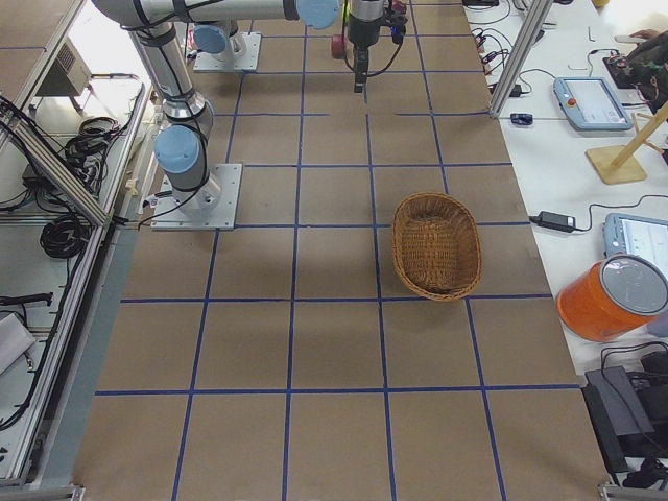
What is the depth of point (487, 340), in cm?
100.4
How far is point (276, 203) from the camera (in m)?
1.225
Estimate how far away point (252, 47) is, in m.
1.605
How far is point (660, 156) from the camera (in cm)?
140.6
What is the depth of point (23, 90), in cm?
146.5
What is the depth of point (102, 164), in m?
2.154
